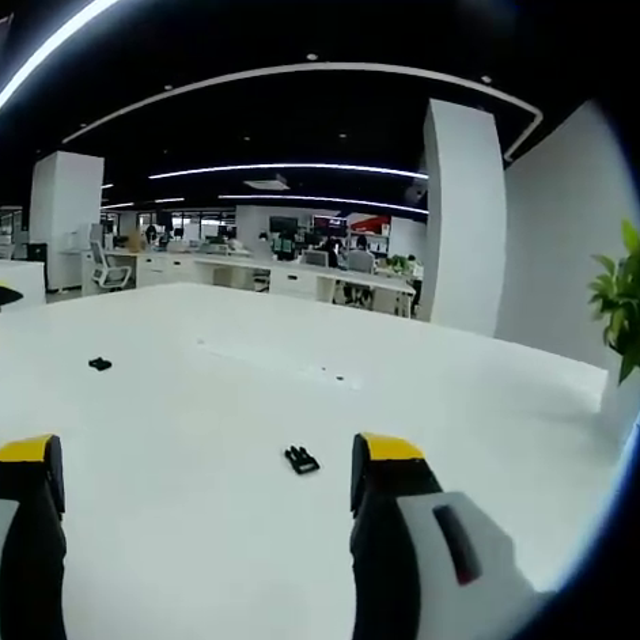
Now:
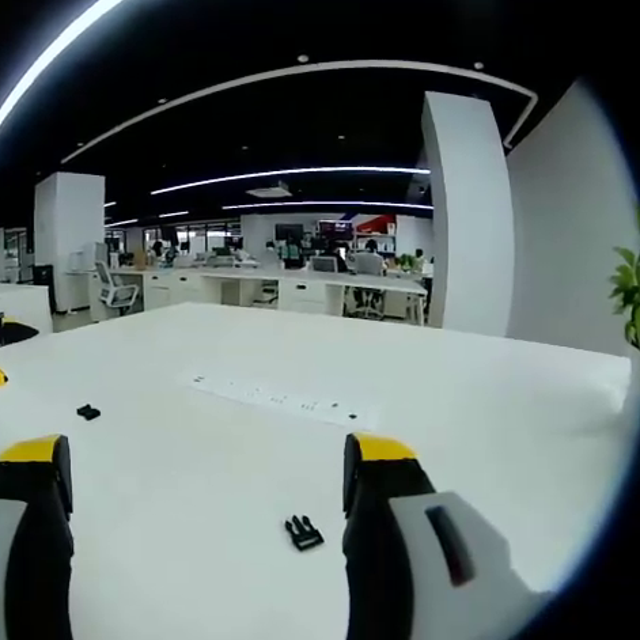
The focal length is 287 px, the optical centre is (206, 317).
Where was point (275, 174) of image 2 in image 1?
[273, 167]
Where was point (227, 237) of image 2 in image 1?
[221, 226]
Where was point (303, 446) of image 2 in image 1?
[301, 399]
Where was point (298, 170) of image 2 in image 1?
[297, 165]
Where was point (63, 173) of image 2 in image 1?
[63, 152]
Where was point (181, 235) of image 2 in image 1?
[176, 221]
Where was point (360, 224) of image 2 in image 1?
[355, 223]
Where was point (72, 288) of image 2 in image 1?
[65, 267]
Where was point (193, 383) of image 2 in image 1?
[198, 346]
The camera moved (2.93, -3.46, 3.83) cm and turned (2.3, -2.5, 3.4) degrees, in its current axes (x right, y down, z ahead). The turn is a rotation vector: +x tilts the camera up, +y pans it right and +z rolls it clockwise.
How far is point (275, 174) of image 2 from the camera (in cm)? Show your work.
Match in image 1: (273, 167)
Lens distortion: too large to triangulate
Estimated depth ~ 437.2 cm
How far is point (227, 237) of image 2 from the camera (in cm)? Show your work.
Match in image 1: (221, 226)
Lens distortion: small
Corrected for the turn = (221, 226) rotated by (-2.3, 2.5, -3.4) degrees = (228, 237)
Shift in x = 228 - 227 = 1 px, too small to triangulate
Estimated depth ~ 469.5 cm
